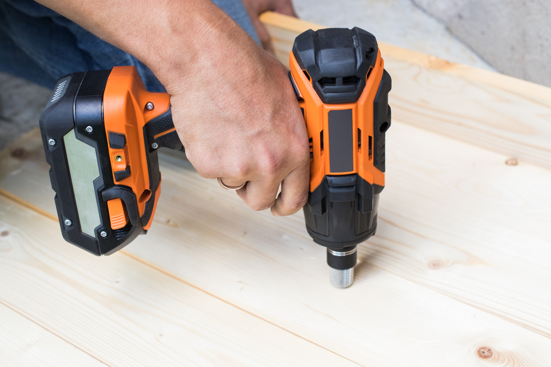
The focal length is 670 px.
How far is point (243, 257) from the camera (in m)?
0.509
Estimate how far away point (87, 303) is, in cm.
48.0
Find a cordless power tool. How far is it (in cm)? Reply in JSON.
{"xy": [141, 124], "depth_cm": 43.1}
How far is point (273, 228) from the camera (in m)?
0.532
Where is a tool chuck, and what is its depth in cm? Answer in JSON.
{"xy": [341, 266], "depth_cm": 46.2}
